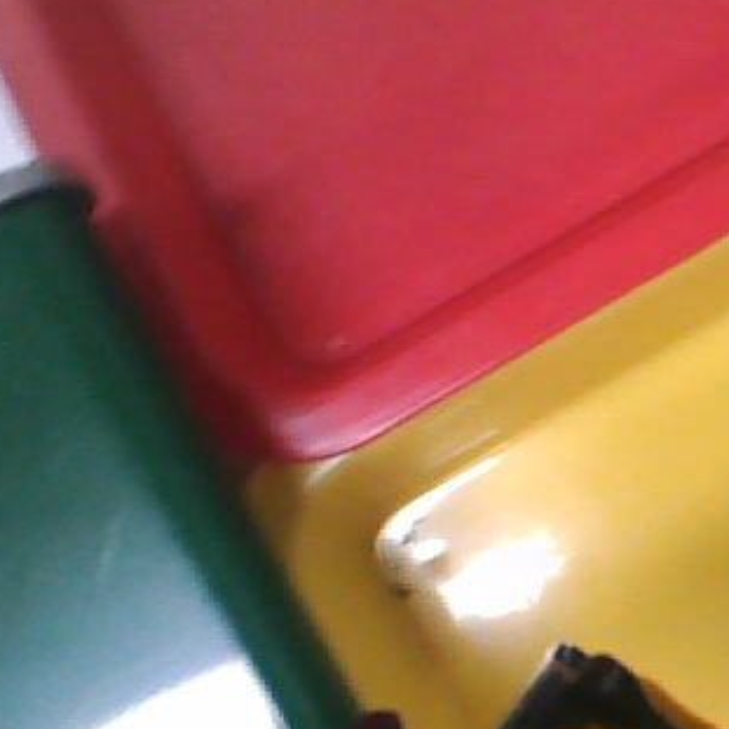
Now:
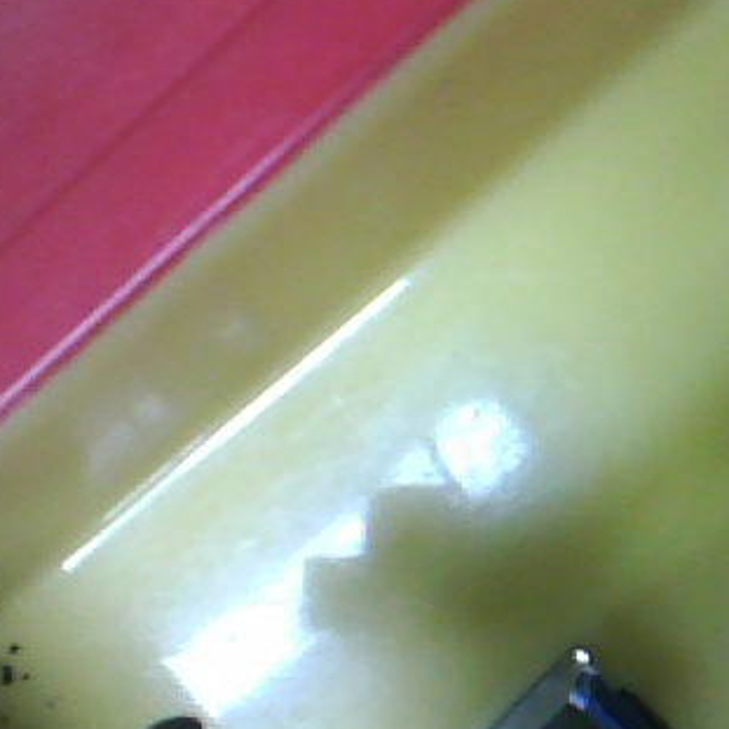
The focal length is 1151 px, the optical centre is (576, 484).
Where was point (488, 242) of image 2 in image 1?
out of view
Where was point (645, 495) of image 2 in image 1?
out of view
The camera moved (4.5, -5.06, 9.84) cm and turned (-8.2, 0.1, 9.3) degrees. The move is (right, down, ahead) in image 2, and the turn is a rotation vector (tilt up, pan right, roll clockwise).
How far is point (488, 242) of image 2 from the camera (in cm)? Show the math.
Same point in image 1: out of view, so can't triangulate
Depth by eye ~ 16.1 cm
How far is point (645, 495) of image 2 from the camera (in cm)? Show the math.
Same point in image 1: out of view, so can't triangulate
Depth by eye ~ 16.7 cm
